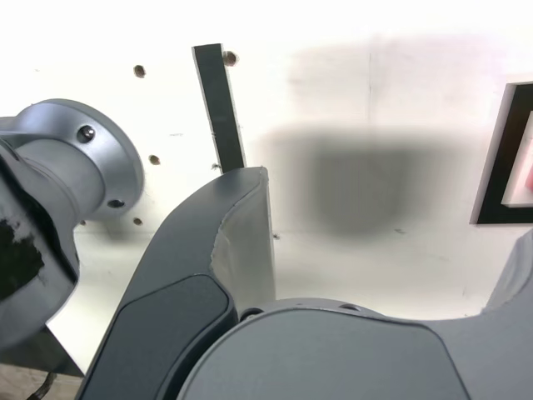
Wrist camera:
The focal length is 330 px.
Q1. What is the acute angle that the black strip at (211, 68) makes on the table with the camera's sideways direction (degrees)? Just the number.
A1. 82

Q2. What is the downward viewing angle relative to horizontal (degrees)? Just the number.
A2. 56

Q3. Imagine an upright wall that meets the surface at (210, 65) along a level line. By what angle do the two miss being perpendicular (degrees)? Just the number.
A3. 1

